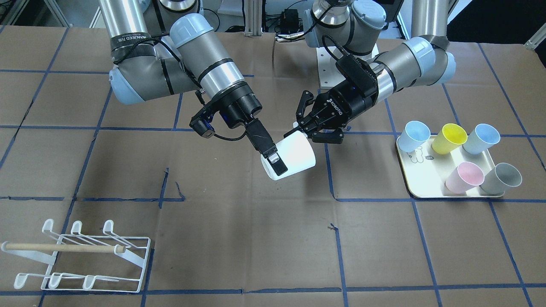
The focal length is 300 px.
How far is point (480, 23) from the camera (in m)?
2.16
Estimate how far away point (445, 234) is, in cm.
83.0
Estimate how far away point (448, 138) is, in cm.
91.2
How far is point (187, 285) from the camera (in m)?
0.73
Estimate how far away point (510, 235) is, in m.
0.84
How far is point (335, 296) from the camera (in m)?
0.74
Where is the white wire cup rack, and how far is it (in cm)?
(123, 271), 74.1 cm
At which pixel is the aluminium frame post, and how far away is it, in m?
(253, 8), 1.091 m
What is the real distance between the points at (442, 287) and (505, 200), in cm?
36.2
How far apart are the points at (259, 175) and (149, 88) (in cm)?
40.8
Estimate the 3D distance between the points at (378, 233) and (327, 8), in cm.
65.7
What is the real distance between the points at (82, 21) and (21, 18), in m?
0.44
